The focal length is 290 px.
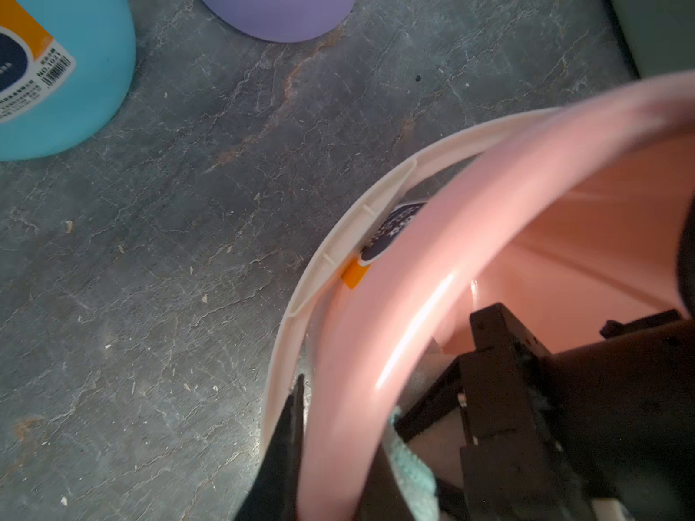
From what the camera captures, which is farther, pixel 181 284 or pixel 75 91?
pixel 181 284

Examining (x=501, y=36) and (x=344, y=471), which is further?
(x=501, y=36)

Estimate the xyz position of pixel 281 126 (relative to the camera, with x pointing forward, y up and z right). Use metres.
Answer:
(0.245, 0.109, -0.058)

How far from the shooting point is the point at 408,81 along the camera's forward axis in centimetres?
27.7

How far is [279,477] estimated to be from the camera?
0.067 metres

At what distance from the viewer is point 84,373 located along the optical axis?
0.206 metres

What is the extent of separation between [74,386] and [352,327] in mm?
259

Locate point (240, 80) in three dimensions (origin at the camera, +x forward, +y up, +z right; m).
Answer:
(0.237, 0.144, -0.091)

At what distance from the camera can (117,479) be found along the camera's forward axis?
21.1 centimetres

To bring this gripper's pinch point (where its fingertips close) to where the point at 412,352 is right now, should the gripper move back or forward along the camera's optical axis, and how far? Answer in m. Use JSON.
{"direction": "back", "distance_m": 0.033}

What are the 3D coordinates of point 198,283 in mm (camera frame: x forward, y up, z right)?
(227, -17, -121)

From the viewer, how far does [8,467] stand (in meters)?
0.193

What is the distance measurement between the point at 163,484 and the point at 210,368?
0.289 ft

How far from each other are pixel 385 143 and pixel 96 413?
31.4cm

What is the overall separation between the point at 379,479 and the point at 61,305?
260 mm

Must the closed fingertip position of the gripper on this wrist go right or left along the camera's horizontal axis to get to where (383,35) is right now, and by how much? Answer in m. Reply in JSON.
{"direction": "right", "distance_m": 0.040}

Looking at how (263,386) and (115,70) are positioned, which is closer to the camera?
(115,70)

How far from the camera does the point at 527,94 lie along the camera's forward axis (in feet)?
1.018

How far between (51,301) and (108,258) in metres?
0.048

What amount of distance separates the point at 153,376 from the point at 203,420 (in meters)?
0.051

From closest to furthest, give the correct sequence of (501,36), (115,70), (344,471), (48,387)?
(344,471)
(115,70)
(48,387)
(501,36)

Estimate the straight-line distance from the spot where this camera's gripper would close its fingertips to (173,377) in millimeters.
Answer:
185

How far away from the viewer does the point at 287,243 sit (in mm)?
246

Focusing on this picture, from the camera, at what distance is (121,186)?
21.3 cm

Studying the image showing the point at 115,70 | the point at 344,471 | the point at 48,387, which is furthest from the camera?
the point at 48,387

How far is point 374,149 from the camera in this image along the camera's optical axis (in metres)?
0.267

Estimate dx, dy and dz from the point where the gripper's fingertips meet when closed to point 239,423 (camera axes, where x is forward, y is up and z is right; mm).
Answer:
(137, -76, -81)
